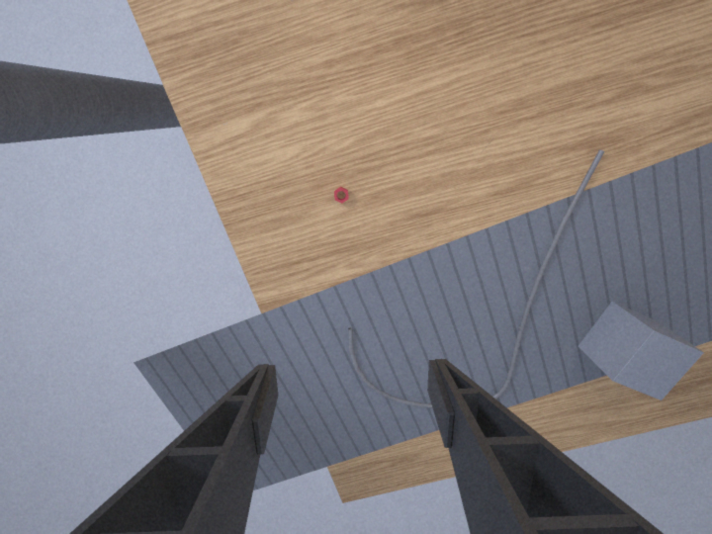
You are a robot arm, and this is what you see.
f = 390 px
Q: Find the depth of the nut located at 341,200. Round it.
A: I'd estimate 36cm.
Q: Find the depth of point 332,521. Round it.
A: I'd estimate 187cm.
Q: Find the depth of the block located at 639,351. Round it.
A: I'd estimate 37cm.
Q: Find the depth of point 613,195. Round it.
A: I'd estimate 37cm.
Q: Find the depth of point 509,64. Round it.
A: I'd estimate 33cm.
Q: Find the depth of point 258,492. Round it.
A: I'd estimate 179cm.
